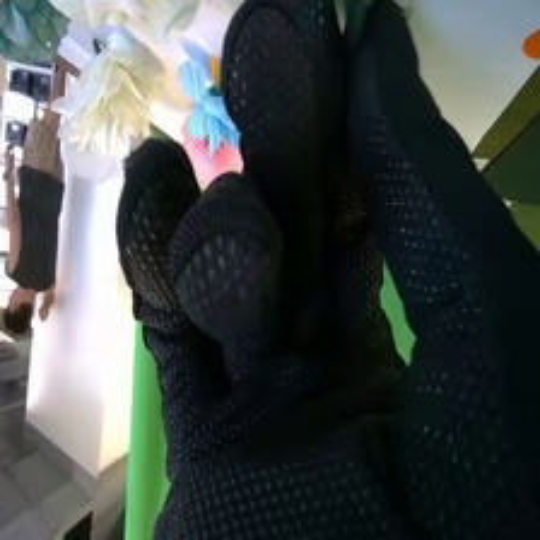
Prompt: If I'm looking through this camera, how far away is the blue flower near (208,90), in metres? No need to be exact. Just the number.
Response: 0.15

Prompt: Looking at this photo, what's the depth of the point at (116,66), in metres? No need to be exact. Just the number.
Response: 0.16

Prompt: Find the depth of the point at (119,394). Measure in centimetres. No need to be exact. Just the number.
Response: 301

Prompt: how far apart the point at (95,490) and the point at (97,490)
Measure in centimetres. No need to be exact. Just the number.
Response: 3

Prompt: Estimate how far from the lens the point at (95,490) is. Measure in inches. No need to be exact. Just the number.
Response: 113

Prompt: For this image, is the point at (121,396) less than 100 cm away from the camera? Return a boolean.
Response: False

